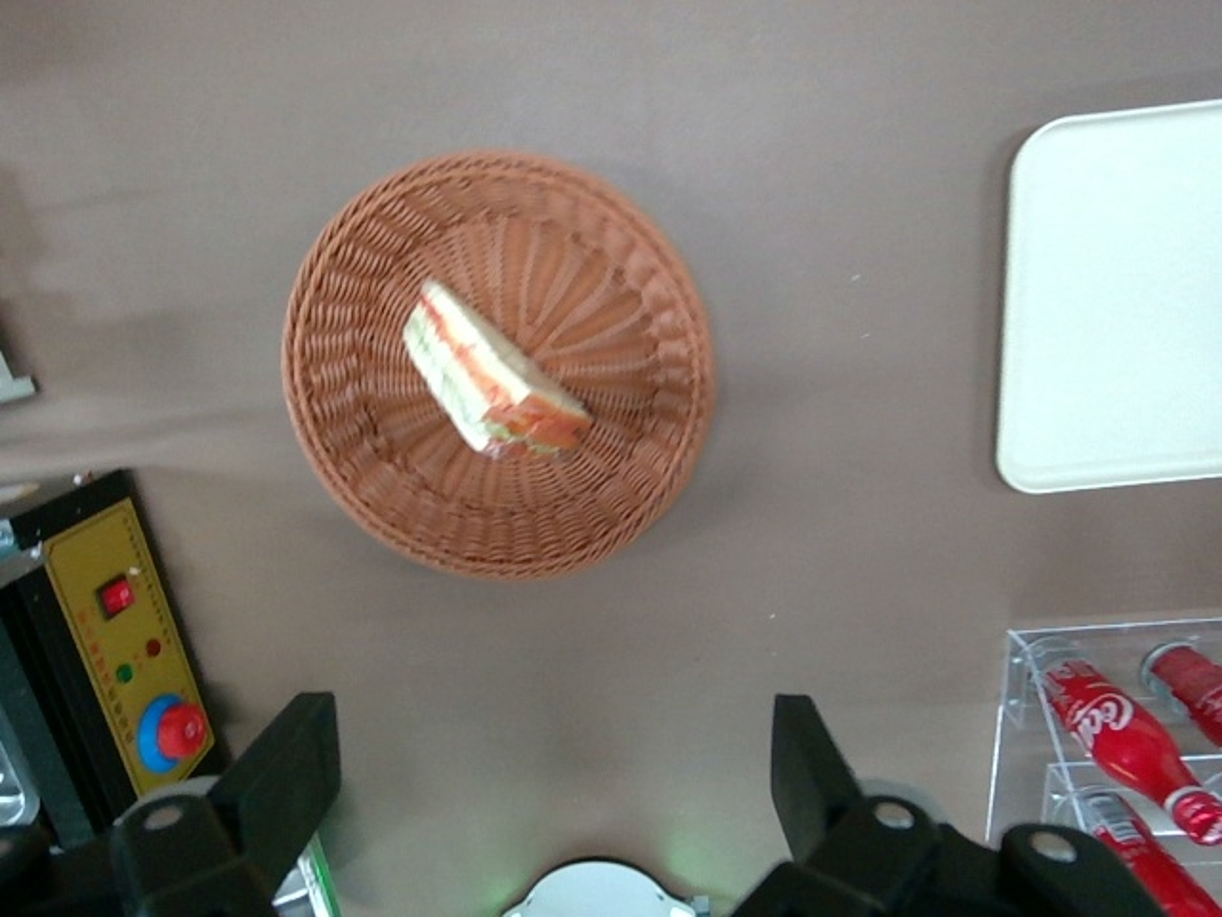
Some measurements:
from the camera's view, the basket at (365, 469) is, relative to the tray at (1127, 287), on the left.
Looking at the image, the tray at (1127, 287) is positioned relative to the basket at (365, 469) in this vertical direction: up.
If the sandwich at (493, 373) were picked up and set down at the tray at (1127, 287), it would have traveled across the image to the right.
